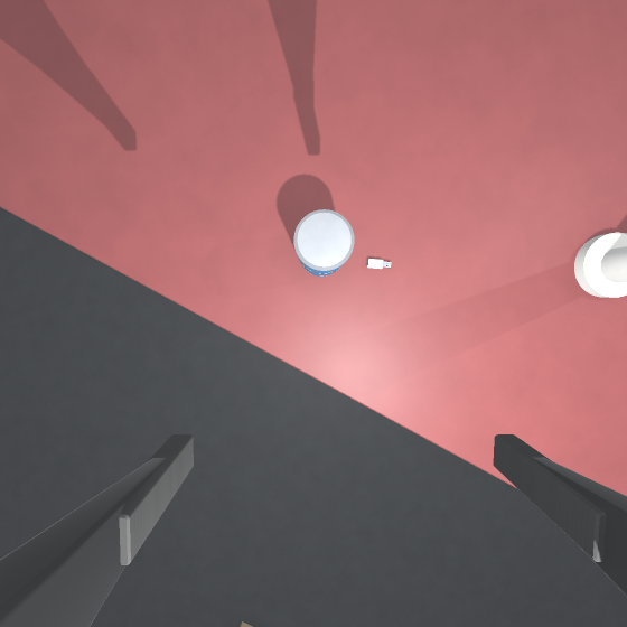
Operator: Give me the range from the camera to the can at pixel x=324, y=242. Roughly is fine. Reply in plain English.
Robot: The can at pixel x=324, y=242 lies at roughly 0.36 m from the camera.
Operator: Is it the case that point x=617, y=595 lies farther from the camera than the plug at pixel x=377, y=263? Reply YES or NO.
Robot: YES
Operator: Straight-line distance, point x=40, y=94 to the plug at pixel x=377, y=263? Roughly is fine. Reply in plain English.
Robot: The Euclidean distance from point x=40, y=94 to the plug at pixel x=377, y=263 measures 0.53 m.
